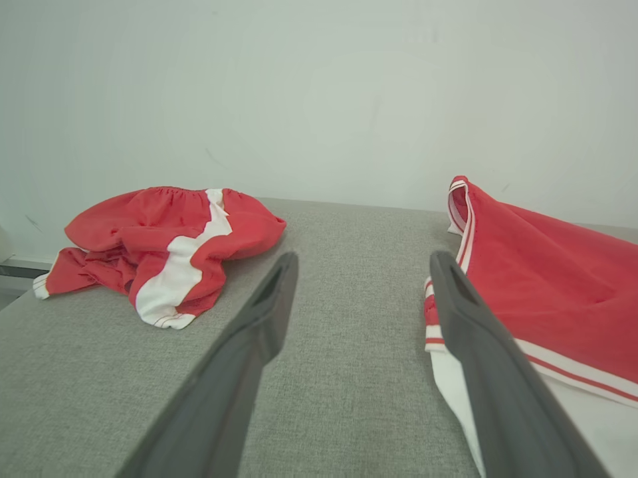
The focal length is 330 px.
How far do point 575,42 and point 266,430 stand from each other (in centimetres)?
71.3

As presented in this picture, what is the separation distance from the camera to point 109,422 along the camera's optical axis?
0.204 m

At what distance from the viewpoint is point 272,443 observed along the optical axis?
18.8 cm

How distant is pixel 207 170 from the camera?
0.684 meters

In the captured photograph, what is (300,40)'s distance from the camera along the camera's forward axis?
56.2 cm

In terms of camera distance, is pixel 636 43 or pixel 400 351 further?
pixel 636 43

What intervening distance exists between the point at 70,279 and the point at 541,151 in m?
0.729

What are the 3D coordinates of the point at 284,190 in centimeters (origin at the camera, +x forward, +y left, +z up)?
(67.9, 6.9, 9.9)

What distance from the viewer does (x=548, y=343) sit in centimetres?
19.9

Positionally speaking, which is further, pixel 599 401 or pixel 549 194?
pixel 549 194

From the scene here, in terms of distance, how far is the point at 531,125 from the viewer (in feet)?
1.801

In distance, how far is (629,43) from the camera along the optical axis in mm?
470

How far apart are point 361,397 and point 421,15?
0.586 m

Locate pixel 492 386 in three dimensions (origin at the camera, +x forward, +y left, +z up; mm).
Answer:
(62, -37, -31)

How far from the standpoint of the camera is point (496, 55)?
517 mm

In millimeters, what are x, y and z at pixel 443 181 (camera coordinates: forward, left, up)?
(616, -248, 115)

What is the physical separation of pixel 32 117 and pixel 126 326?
0.664 m

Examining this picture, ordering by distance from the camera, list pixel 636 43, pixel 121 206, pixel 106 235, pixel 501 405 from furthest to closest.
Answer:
pixel 636 43, pixel 121 206, pixel 106 235, pixel 501 405

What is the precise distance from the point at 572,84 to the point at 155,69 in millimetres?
748

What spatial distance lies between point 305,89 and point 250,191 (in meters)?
0.227

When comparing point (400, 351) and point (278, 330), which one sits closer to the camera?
point (278, 330)

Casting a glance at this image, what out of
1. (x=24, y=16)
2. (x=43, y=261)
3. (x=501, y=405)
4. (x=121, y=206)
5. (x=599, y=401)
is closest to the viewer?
(x=501, y=405)

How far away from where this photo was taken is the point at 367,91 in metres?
0.576
